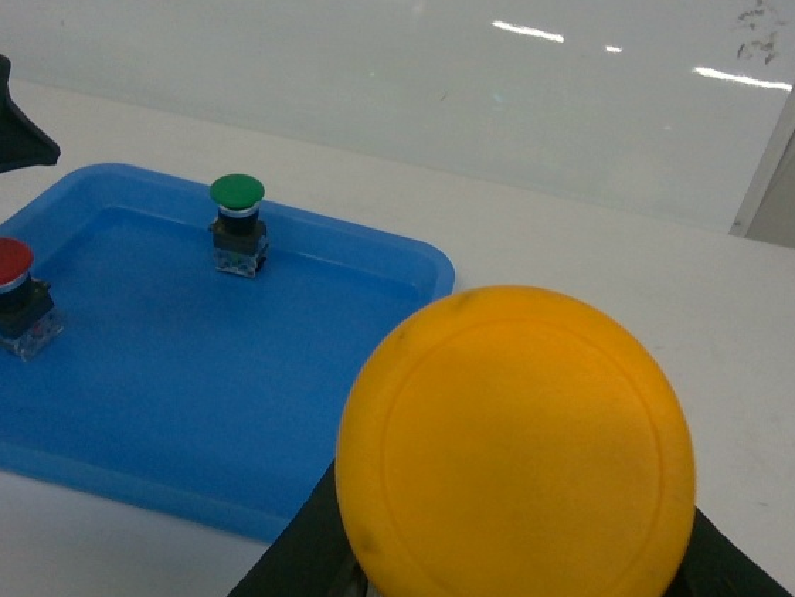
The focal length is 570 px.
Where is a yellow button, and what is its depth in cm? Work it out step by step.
Location: (516, 447)
Edge pixels: (337, 442), (692, 442)
Span in the image = 692 - 337 = 355 px
Physical span ≈ 4.1 cm
Distance from the camera = focal length × physical span / span in the image = 570 × 4.1 / 355 = 6.6 cm
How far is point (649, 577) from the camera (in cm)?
6.2
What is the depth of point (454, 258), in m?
0.51
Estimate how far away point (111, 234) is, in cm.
45.2
